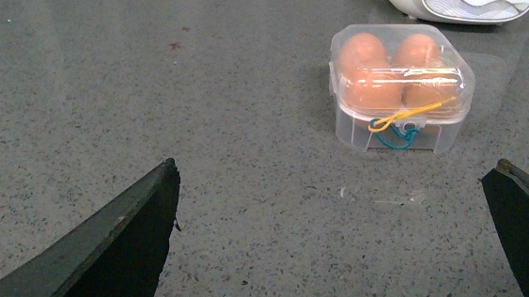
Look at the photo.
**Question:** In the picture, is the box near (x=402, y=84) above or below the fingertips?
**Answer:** The box near (x=402, y=84) appears above the fingertips in the picture.

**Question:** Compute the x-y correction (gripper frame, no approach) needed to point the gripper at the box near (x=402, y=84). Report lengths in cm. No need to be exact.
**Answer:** You'd move 6 centimetres right and 6 centimetres down.

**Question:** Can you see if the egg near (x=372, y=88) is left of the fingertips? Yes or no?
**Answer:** No.

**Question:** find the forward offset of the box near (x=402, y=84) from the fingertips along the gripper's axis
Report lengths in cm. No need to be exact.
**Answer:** The box near (x=402, y=84) is 15 centimetres ahead.

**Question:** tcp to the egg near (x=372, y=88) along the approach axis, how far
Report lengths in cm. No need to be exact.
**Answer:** Looks like 15 centimetres.

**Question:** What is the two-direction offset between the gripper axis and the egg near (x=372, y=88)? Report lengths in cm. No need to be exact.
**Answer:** It's 4 centimetres right and 6 centimetres down in the gripper's frame.

